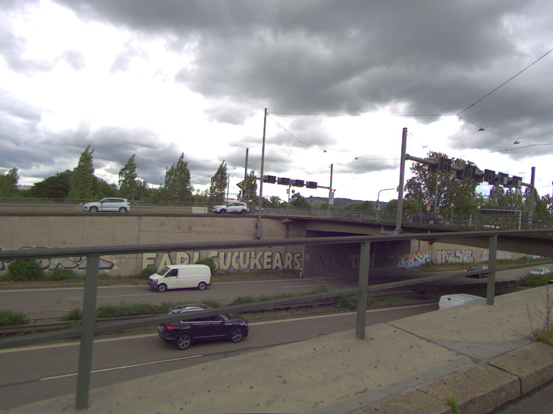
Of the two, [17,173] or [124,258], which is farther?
[17,173]

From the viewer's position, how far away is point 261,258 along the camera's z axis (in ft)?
129

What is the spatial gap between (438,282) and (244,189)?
90.6 feet

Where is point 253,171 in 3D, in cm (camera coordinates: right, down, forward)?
(-347, -508, 5113)

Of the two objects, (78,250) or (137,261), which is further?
(137,261)

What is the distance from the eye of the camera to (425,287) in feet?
104

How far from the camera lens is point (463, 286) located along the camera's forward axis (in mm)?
37109

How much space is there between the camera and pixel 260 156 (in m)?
38.5

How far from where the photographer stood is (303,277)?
3709 centimetres

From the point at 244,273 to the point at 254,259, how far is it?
3280 millimetres

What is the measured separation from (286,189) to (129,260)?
1891cm

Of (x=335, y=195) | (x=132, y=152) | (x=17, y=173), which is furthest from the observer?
(x=335, y=195)

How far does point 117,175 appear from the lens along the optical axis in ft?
135

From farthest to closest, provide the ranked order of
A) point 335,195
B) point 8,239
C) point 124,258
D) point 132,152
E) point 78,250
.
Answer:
1. point 335,195
2. point 132,152
3. point 124,258
4. point 78,250
5. point 8,239

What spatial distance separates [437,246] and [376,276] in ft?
83.5

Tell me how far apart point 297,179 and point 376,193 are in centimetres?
1548

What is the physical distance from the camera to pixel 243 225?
38.0 metres

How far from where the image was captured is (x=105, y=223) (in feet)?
99.2

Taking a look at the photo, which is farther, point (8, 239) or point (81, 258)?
point (81, 258)

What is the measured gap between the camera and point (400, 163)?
2926 centimetres

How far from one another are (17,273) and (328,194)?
174 feet

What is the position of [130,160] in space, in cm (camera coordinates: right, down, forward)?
(-1835, -566, 4191)

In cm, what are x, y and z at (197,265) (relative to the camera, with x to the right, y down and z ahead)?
(-675, 478, 2881)
